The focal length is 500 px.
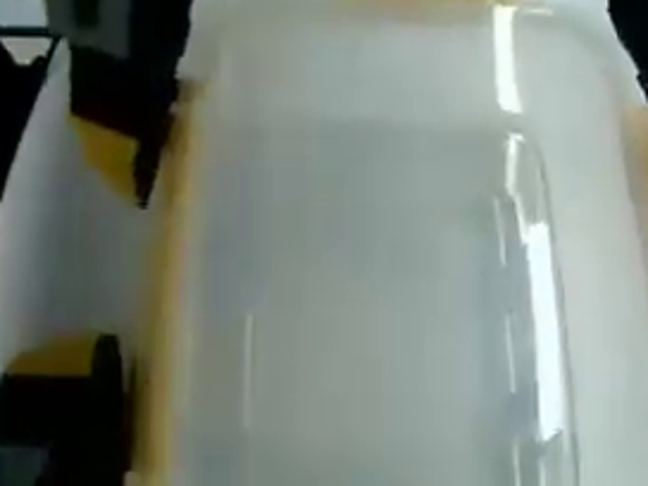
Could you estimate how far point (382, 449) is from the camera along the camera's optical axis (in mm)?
173

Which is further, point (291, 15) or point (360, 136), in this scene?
point (291, 15)

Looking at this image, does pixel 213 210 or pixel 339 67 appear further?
pixel 339 67

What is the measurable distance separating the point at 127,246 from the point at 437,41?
6.94 inches

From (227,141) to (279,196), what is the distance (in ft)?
0.120

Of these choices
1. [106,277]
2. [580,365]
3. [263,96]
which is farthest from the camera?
[263,96]

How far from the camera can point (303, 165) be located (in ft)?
0.694

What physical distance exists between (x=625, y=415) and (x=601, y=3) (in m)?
0.230

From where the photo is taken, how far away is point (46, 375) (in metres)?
0.093

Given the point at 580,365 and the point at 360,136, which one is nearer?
the point at 580,365

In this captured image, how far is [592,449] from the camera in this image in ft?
0.544

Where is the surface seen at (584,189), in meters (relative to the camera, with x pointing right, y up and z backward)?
(0.115, 0.021, -0.201)

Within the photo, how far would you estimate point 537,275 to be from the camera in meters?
0.190

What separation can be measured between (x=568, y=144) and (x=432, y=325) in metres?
0.106

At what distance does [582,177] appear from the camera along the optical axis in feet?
0.666

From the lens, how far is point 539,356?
180 millimetres

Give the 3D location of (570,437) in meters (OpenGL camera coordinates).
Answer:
(0.089, -0.080, -0.168)

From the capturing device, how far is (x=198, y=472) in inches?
6.81

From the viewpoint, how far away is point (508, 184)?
8.03 inches

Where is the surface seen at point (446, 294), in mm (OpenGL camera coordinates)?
(47, -21, -191)

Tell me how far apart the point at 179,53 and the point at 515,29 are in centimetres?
19.2

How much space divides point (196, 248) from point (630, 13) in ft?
0.570

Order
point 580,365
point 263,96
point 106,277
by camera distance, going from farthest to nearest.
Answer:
point 263,96, point 106,277, point 580,365
